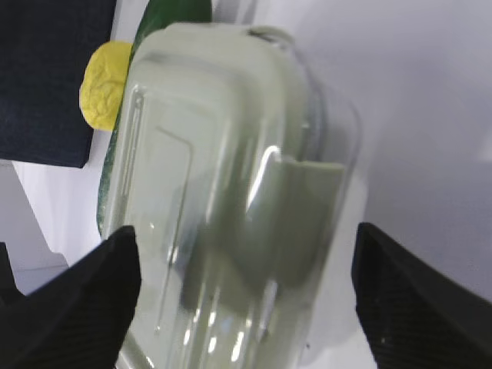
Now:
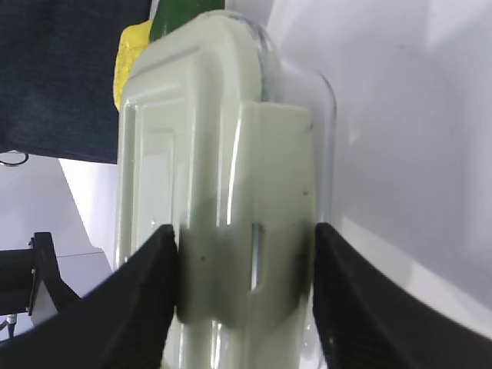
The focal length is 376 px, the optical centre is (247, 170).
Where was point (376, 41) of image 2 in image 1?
[334, 50]
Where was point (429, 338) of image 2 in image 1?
on the gripper
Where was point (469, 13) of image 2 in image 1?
[407, 28]
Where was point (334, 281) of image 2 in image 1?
on the gripper
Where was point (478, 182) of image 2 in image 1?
[415, 165]
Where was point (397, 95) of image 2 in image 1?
[351, 96]
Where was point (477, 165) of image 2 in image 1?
[414, 151]
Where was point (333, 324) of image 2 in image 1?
on the gripper
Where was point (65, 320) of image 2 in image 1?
on the gripper
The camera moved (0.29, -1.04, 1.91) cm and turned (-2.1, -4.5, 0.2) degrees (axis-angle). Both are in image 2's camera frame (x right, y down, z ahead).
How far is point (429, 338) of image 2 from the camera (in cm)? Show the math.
Match in image 1: it moves with the camera, so can't triangulate
Depth ≈ 6.3 cm
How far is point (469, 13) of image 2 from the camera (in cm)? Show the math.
Match in image 1: (407, 28)
Lens distortion: small
Corrected for the turn = (407, 28) rotated by (2.1, 4.5, -0.2) degrees = (445, 6)
Parallax in x = 445 - 469 = -24 px
Pixels from centre = 445 - 247 = 198 px
Depth = (focal length · move right - pixels from centre · move ahead) / parallax = (376 · 0.29 - 198 · 1.91) / (-24) = (109.04 - 378.18) / (-24) = -269.14 / (-24) = 11.2 cm
